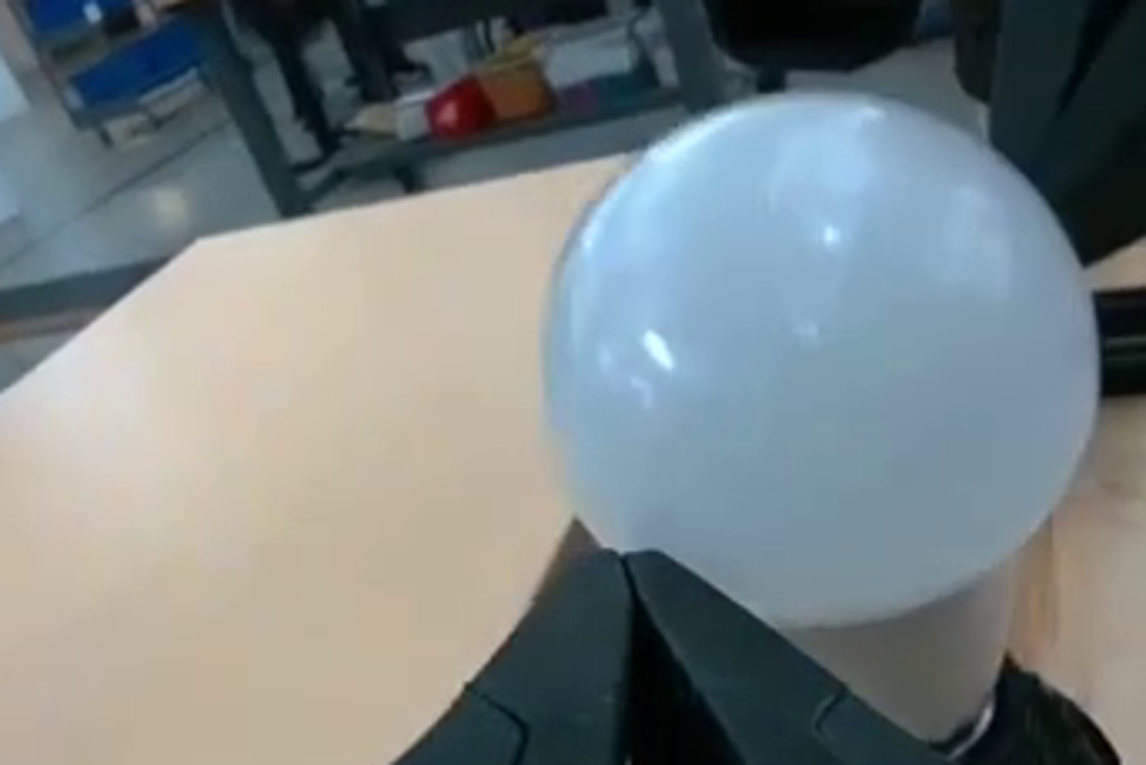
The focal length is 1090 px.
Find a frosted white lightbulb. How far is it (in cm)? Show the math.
Pixel: (826, 319)
Edges: (588, 216), (1053, 499)
Size in pixels = √((1053 - 588)² + (499 - 216)²) = 544 px
True size ≈ 6.1 cm
Depth = focal length × true size / size in pixels = 1090 × 6.1 / 544 = 12.2 cm
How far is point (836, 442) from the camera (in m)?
0.114
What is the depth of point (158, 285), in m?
1.218
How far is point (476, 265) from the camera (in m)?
0.943
